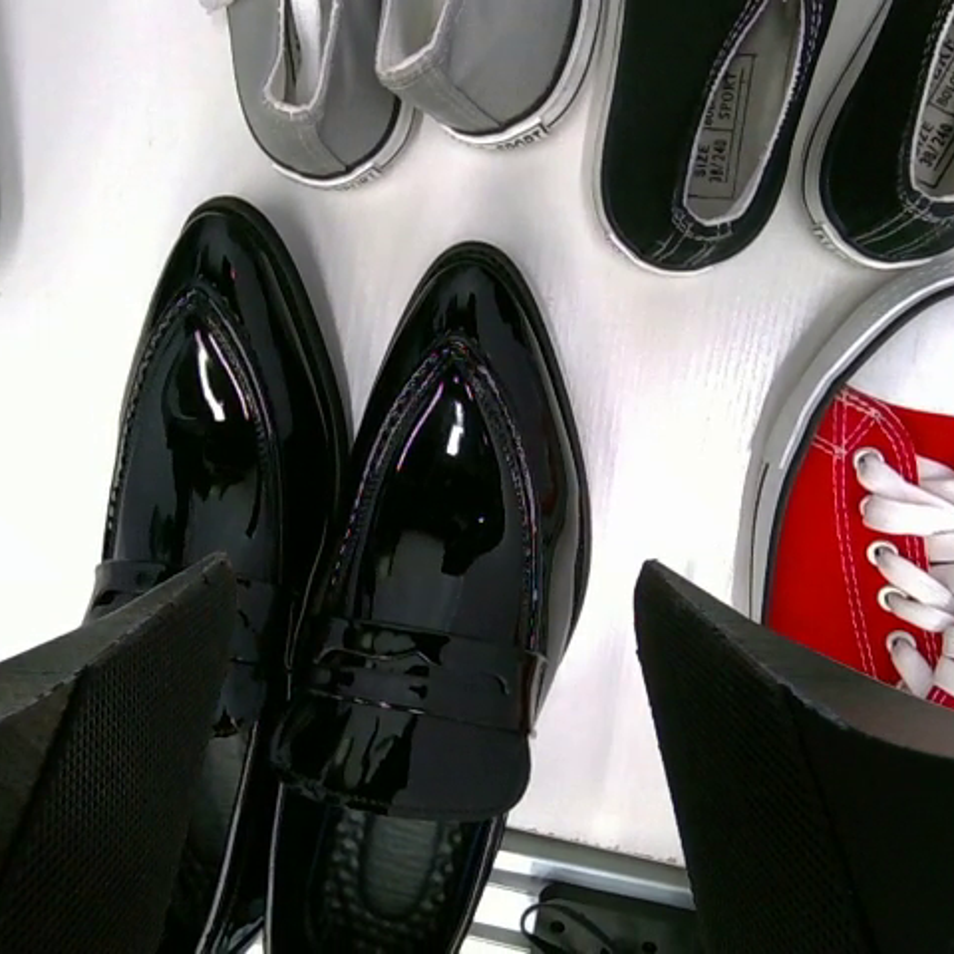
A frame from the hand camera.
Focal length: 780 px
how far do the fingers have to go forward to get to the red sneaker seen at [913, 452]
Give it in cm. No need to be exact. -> 8 cm
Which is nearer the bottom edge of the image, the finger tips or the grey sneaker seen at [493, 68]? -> the finger tips
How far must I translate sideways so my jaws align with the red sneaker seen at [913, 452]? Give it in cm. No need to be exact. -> 15 cm to the right
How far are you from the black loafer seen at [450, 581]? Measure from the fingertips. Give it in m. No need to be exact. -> 0.12 m
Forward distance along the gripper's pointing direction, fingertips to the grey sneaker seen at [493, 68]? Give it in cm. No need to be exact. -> 17 cm
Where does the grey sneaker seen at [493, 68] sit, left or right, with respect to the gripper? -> right
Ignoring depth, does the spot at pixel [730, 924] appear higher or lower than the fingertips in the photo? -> lower
